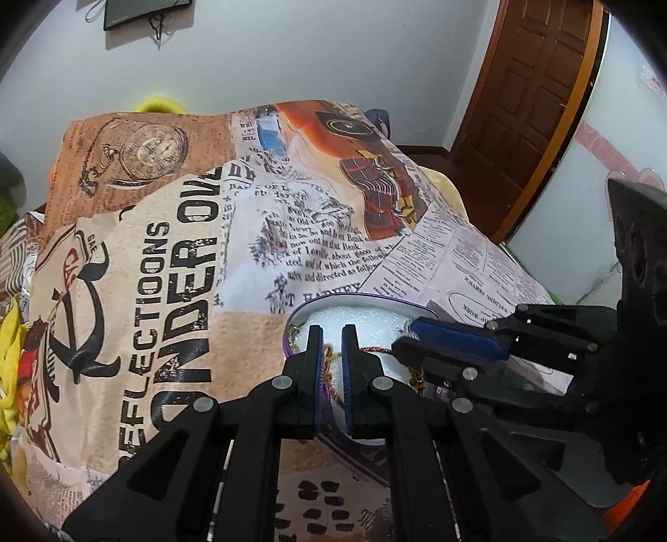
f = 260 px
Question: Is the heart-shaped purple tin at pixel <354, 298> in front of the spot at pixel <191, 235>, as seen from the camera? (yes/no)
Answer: yes

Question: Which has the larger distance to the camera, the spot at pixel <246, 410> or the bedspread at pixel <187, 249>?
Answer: bedspread at pixel <187, 249>

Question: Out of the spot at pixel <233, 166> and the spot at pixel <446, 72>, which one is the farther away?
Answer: spot at pixel <446, 72>

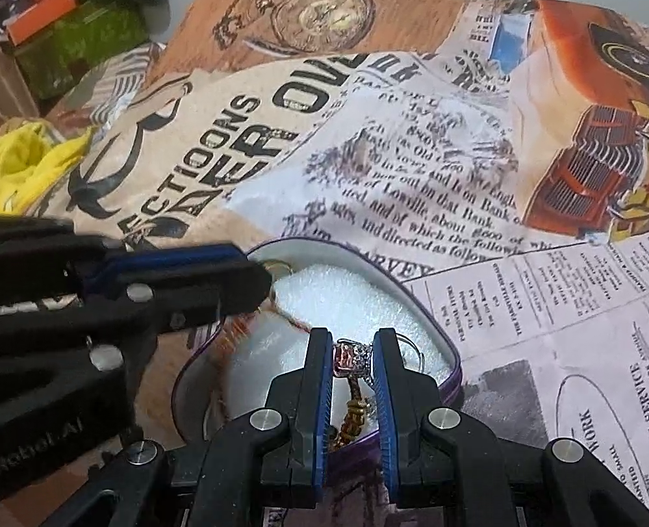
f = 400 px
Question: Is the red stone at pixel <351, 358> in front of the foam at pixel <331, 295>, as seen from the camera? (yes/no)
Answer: yes

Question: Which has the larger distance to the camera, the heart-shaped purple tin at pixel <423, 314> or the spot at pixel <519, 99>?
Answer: spot at pixel <519, 99>

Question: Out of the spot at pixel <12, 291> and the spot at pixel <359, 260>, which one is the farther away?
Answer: spot at pixel <359, 260>

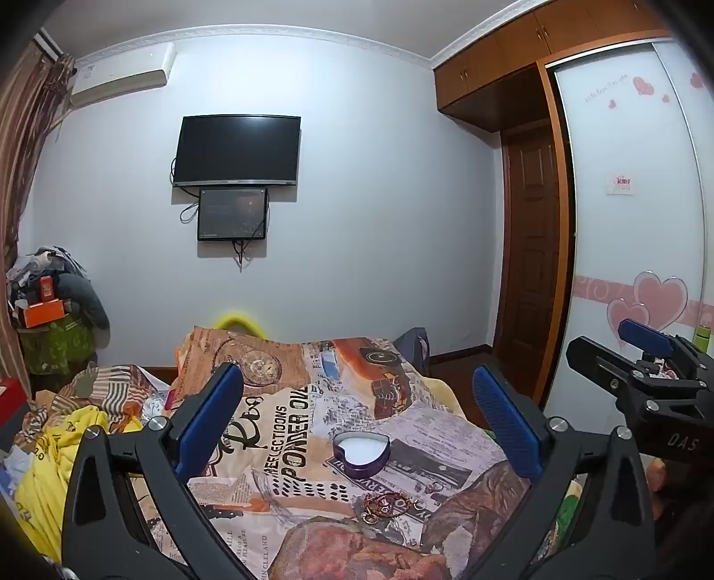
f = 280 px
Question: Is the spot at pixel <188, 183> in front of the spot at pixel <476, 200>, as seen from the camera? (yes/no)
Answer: yes

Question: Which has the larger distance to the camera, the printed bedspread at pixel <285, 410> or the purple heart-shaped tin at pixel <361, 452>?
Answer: printed bedspread

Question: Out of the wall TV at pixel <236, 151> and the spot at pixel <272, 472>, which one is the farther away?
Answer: wall TV at pixel <236, 151>

